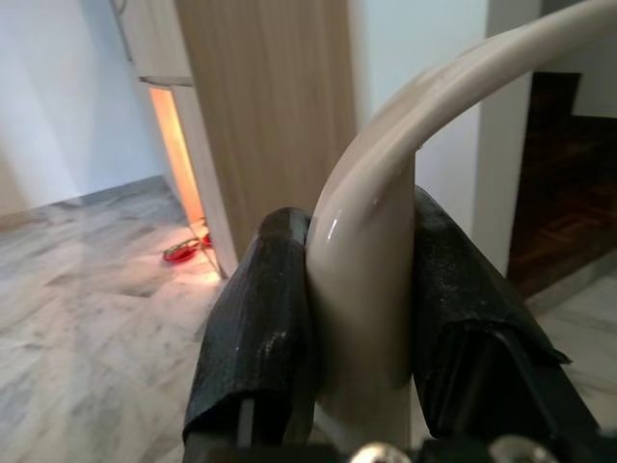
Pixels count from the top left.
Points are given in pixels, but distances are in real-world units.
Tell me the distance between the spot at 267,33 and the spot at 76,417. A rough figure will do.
42 inches

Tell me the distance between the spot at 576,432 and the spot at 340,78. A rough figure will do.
41 inches

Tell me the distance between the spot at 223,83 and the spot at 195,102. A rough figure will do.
3 inches

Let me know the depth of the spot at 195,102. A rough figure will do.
37 inches

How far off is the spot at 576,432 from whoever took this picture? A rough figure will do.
3 inches

